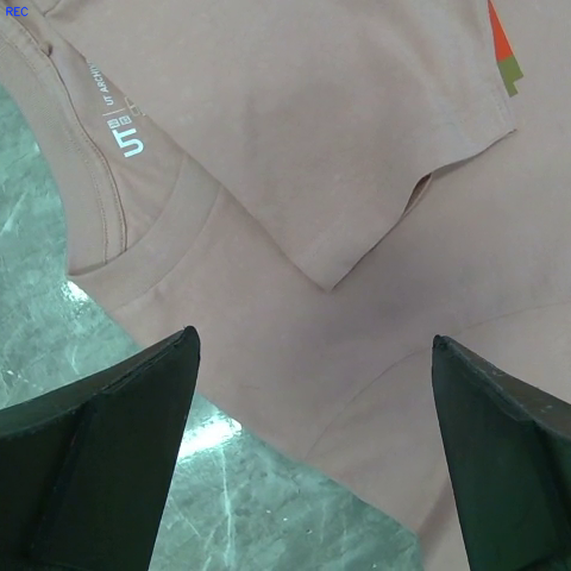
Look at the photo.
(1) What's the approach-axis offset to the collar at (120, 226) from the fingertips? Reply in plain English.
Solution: The collar at (120, 226) lies ahead of the gripper tips, along the gripper axis, by 9.3 centimeters.
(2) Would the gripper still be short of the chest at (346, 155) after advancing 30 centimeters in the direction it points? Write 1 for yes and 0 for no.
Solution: 0
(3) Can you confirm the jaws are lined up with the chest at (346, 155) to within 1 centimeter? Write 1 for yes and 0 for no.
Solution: 0
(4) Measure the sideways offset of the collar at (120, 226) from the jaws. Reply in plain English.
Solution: Measured sideways from the fingers, the position of the collar at (120, 226) is 10.4 centimeters to the left.
